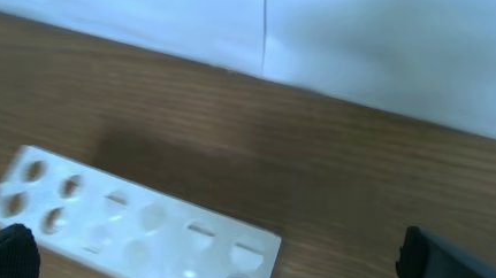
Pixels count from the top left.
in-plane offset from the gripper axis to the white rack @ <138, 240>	Left: 4.7cm and down: 8.4cm
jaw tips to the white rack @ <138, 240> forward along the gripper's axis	8.9cm
